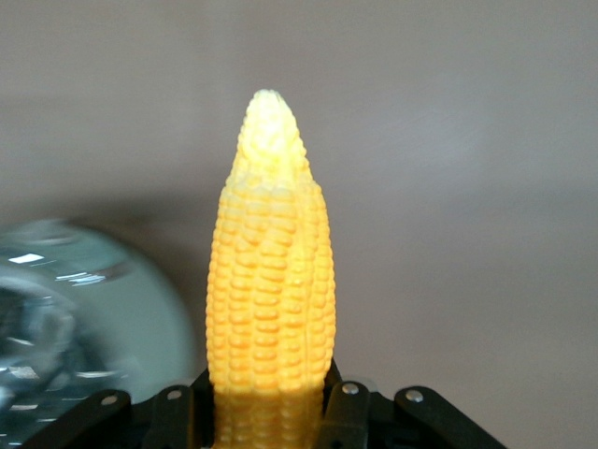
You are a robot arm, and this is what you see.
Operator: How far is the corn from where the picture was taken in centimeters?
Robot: Approximately 11.5 centimeters
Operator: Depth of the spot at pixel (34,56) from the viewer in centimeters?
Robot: Approximately 34.8 centimeters
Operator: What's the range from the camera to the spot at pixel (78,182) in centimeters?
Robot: Approximately 36.5 centimeters
